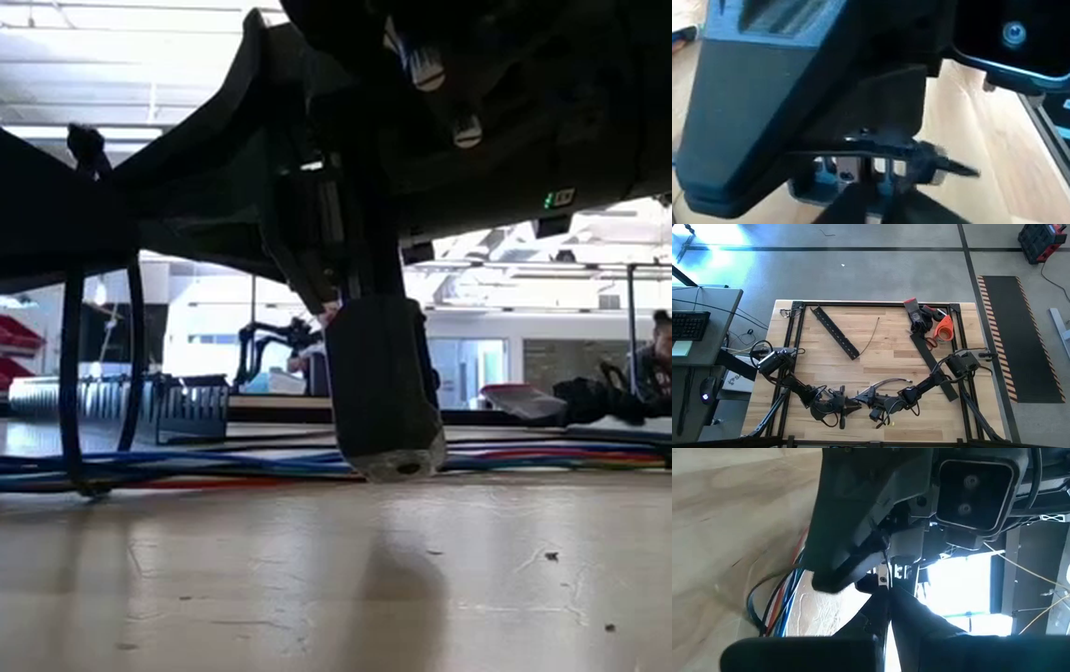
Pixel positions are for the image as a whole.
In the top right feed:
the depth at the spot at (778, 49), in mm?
92 millimeters
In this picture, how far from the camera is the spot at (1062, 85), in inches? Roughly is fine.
6 inches
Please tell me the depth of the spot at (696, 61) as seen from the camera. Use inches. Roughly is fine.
12 inches
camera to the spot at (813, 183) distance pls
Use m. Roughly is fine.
0.19 meters
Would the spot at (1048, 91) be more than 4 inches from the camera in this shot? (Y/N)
Y
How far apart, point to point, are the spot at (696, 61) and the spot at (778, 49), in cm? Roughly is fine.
23 centimeters
